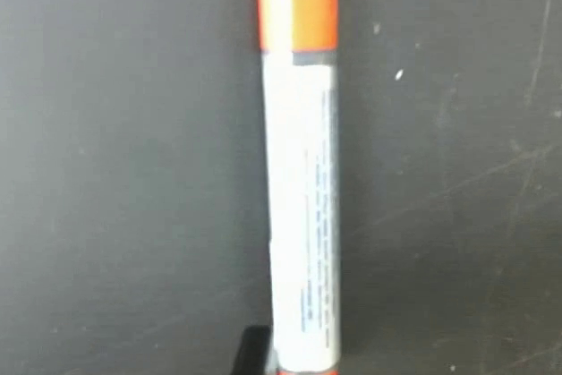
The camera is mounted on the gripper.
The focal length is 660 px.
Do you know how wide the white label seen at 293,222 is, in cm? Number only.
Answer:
1.7
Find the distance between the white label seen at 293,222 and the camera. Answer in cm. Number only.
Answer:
16.7
